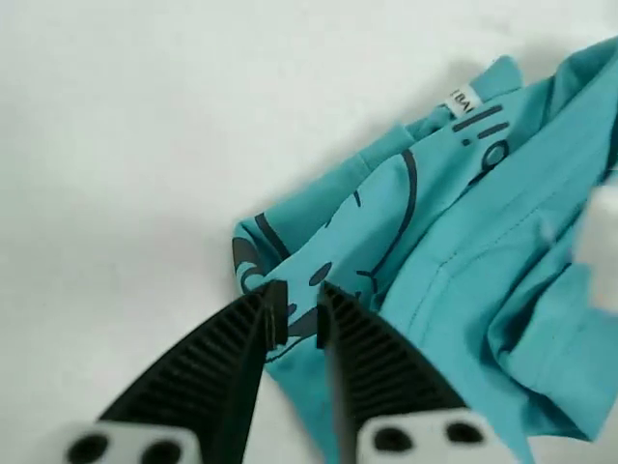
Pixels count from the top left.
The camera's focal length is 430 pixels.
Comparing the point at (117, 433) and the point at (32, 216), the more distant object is the point at (32, 216).
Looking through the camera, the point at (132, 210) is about 7.4 inches away.
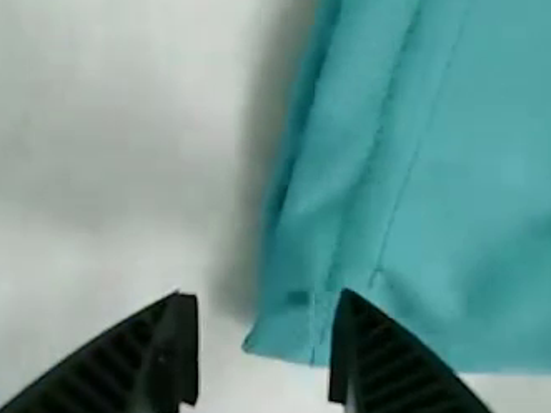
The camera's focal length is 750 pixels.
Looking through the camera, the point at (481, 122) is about 5.2 inches away.
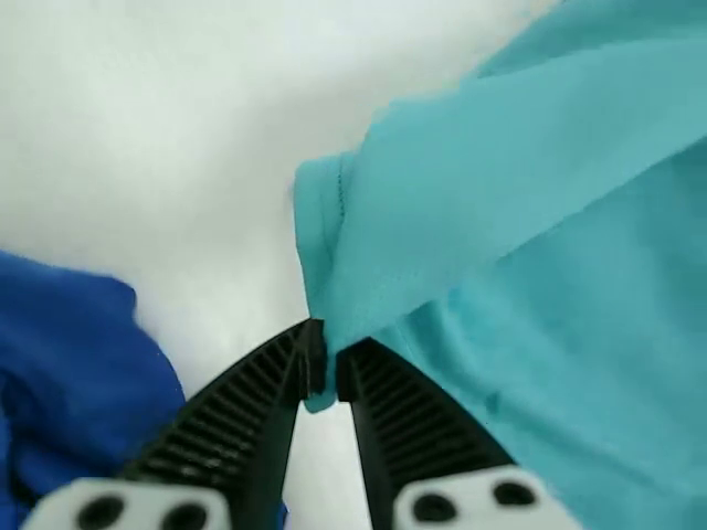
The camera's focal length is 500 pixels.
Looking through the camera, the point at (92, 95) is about 6.9 inches away.
